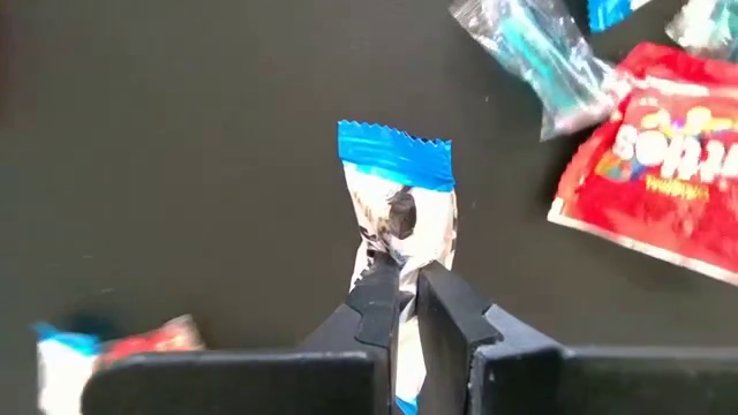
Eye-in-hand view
In this image, the depth of the small blue-and-white wrapped sweet at pixel column 397, row 202 is roughly 9.7 centimeters.
Measured from the camera, pixel column 451, row 99 is 15.1 centimeters away.
Ranking pixel column 564, row 39 and pixel column 24, row 114 by depth, the farther comes out as pixel column 24, row 114.
The range offset of pixel column 121, row 281 beyond pixel column 501, row 204 is 3.8 centimeters.
The depth of pixel column 535, row 93 is 14.6 centimeters.
